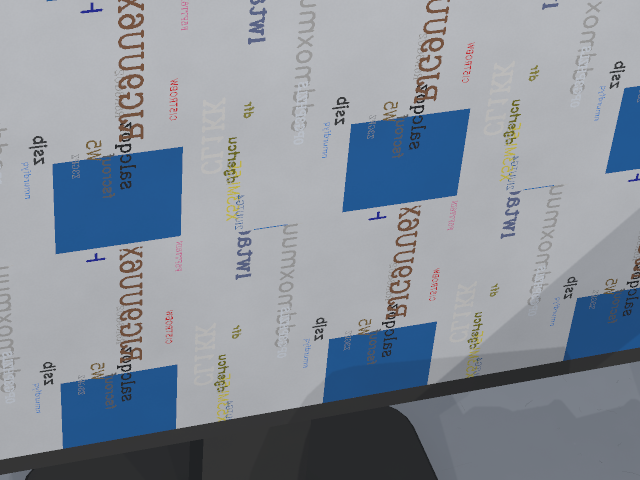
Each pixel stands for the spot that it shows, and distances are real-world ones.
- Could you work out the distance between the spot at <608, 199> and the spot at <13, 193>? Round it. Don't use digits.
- Twenty-eight centimetres
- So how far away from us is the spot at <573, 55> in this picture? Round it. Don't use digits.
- Seventy-six centimetres
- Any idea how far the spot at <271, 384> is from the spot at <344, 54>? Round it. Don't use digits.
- Nineteen centimetres
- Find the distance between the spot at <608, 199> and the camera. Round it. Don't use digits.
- Eighty-three centimetres
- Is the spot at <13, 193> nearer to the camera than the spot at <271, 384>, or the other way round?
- The spot at <13, 193>
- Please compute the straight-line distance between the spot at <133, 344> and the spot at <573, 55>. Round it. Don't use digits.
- Twenty-three centimetres
